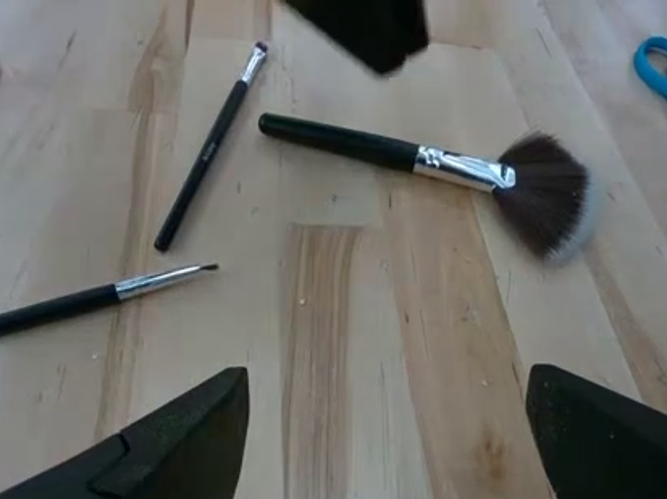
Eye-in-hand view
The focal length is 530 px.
- I want to add a text label beside the long black thin-handled paintbrush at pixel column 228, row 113 on its side away from the gripper. Should it go to the left or right of the long black thin-handled paintbrush?
- left
- Is the left half of the image free of the long black thin-handled paintbrush?
- no
